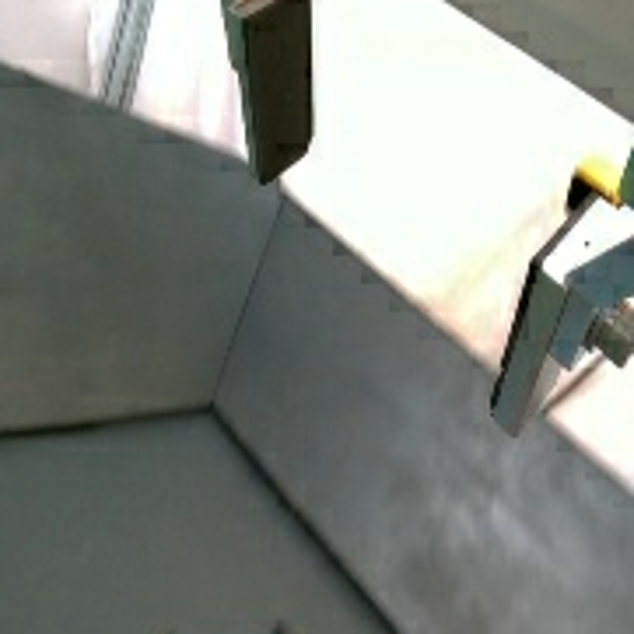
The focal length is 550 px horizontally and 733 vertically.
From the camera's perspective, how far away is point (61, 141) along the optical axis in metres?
0.453

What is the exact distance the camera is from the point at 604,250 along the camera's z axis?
9.8 cm

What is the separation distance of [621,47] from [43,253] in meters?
0.437

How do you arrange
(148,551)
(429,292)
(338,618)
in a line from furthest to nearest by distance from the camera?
(429,292) > (338,618) > (148,551)

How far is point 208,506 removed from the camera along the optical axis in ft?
1.441

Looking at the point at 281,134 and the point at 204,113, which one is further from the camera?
the point at 204,113

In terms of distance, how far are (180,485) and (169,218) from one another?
0.191 metres

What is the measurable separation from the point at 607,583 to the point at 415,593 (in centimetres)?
15.2

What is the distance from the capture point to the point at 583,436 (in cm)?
54.6

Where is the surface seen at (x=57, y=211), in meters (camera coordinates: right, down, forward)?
(-0.200, -0.060, 0.442)

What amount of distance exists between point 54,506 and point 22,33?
28.88 inches

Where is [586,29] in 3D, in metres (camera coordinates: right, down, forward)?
(0.031, -0.025, 0.064)

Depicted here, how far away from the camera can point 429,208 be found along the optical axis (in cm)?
66.0

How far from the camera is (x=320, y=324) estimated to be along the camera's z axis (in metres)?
0.564

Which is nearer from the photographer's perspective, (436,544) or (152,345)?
(436,544)

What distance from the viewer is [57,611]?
311mm

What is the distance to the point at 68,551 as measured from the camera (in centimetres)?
34.5

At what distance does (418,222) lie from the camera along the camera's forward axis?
26.20 inches

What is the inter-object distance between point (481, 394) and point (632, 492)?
0.464 feet

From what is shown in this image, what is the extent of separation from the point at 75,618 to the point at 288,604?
0.485 ft

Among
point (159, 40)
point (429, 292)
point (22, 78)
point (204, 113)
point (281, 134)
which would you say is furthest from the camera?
point (159, 40)

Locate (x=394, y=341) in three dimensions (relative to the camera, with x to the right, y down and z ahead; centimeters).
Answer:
(7.7, 1.9, 54.2)

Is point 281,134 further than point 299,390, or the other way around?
point 299,390
